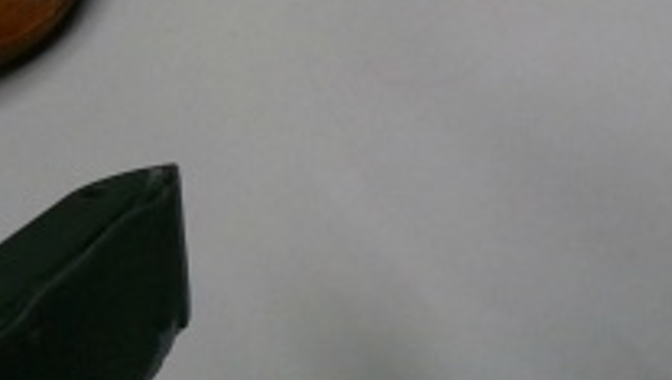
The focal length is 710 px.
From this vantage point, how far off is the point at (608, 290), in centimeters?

It's 13.4 cm away.

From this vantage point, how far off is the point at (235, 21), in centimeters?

It's 21.6 cm away.

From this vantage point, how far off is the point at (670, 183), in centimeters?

It's 14.3 cm away.

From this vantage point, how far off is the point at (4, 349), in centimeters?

It's 5.8 cm away.

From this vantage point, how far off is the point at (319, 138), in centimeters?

It's 17.9 cm away.

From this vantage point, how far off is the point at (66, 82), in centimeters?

It's 21.8 cm away.

